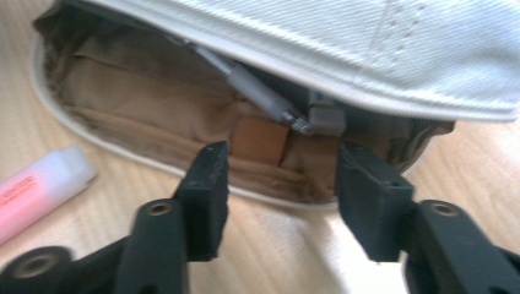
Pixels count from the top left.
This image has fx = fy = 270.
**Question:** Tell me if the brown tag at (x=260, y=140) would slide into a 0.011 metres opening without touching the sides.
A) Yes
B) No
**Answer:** B) No

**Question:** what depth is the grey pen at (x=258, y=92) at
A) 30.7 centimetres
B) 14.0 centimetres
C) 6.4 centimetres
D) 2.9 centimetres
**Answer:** B) 14.0 centimetres

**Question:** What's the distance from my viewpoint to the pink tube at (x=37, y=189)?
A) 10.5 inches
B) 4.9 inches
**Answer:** B) 4.9 inches

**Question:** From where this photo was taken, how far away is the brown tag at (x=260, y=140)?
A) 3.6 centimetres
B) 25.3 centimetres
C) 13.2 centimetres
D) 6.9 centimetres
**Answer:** C) 13.2 centimetres

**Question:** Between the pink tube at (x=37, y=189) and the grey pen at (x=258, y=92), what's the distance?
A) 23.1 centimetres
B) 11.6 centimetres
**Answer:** B) 11.6 centimetres

